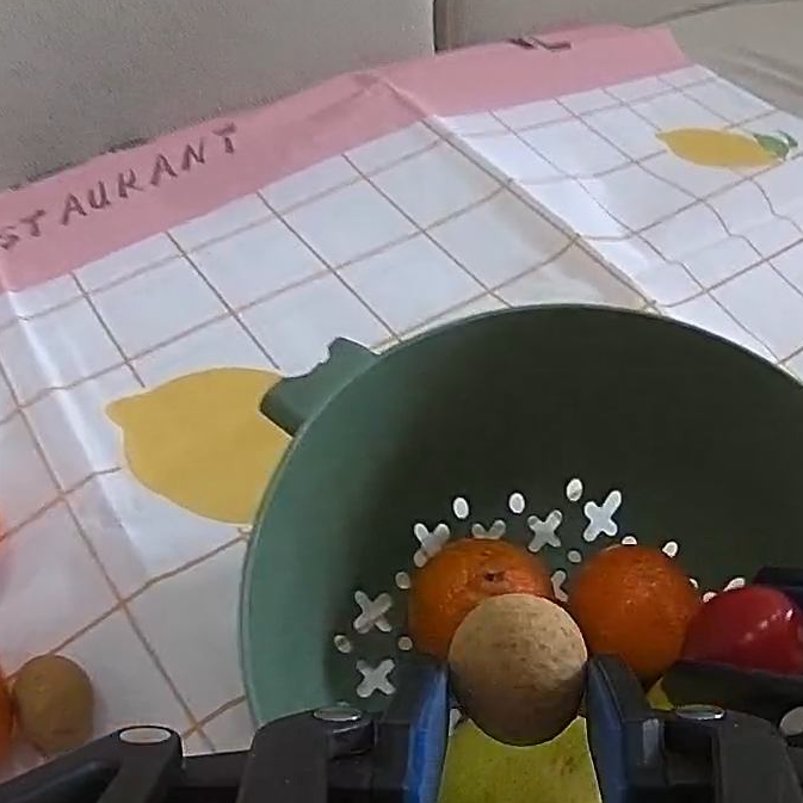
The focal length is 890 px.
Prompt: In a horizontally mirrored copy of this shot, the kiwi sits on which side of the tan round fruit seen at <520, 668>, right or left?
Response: right

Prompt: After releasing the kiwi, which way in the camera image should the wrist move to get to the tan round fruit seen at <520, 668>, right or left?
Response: right

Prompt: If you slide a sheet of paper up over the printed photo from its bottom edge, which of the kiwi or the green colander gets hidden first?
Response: the kiwi

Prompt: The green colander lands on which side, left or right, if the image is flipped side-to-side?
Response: left

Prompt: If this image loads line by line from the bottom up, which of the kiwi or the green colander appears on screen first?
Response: the kiwi

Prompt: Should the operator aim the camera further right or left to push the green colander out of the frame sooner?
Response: left

